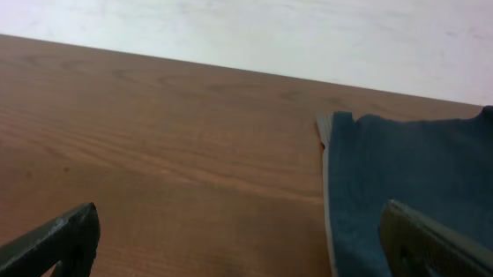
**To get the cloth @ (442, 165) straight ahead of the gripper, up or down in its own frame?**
Down

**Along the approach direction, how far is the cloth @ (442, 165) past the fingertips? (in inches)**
About 10.0 inches

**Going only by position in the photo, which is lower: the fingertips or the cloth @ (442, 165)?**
The fingertips

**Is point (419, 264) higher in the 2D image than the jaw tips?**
No

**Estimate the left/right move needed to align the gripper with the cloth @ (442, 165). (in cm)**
Right: 27.8 centimetres

